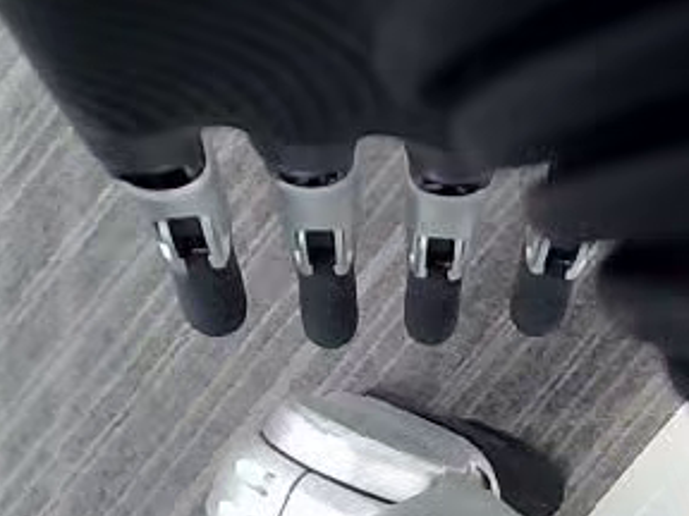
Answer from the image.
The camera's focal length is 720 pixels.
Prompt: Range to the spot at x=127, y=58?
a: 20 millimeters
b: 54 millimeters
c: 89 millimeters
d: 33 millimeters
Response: c

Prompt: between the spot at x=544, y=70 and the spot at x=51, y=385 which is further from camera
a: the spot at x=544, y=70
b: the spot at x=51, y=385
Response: b

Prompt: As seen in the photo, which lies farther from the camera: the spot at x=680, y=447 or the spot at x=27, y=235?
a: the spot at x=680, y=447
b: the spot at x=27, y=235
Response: b

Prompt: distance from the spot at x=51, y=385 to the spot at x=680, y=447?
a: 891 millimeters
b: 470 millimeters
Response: b

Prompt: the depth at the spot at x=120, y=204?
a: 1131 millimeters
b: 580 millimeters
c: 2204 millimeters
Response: b

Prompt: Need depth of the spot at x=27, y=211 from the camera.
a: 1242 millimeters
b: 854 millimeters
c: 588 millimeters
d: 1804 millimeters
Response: c

